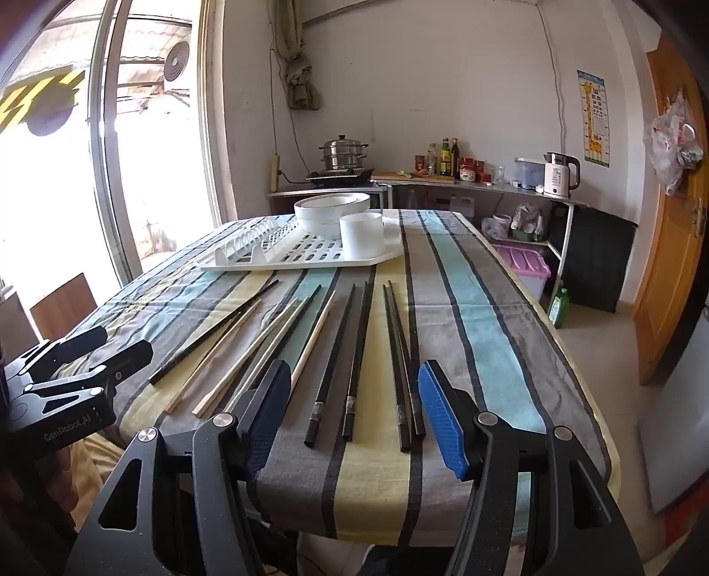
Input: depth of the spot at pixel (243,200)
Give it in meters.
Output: Around 1.372 meters.
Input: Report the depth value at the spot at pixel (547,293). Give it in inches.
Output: Its depth is about 52.5 inches.
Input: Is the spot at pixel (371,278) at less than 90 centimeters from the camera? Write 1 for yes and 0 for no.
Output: 1
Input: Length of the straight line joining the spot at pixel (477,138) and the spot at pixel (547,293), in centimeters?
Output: approx 105.8 centimeters
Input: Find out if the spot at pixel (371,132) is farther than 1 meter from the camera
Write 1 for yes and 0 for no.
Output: 1
